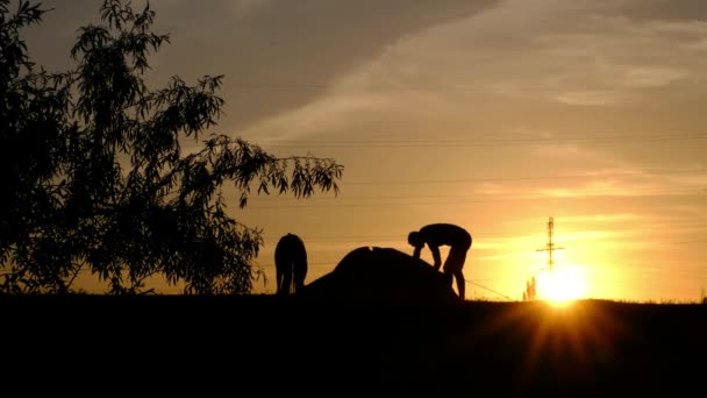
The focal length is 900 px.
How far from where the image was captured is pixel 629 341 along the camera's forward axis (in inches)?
688

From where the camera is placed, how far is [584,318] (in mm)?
19578

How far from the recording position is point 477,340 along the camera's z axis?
1698cm

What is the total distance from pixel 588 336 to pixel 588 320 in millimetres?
1650

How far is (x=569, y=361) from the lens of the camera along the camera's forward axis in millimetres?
16109

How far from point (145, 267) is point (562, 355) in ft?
35.5

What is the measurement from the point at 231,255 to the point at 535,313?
25.4 ft

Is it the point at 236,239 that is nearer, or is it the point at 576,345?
the point at 576,345

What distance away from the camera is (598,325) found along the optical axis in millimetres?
18797

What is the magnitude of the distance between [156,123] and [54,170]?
10.6 ft

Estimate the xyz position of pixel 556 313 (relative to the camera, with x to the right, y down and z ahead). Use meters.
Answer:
(4.47, 2.52, 19.92)

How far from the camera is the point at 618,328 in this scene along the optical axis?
18562 mm

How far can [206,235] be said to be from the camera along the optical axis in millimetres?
22484

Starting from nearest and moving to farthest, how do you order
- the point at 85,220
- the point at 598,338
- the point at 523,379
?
the point at 523,379 → the point at 598,338 → the point at 85,220

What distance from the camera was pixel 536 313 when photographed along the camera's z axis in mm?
20016

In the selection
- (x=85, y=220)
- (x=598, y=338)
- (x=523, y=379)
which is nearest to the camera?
(x=523, y=379)

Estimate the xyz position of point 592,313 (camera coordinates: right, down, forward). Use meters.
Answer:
(5.34, 2.56, 20.19)

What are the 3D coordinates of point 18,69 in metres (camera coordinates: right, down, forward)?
(-7.76, -3.00, 20.91)

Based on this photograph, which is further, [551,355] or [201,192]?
[201,192]

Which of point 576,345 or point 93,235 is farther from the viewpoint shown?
point 93,235

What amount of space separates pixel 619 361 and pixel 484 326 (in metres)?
2.99

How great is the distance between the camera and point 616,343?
17.3 meters

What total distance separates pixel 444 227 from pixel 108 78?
970 cm
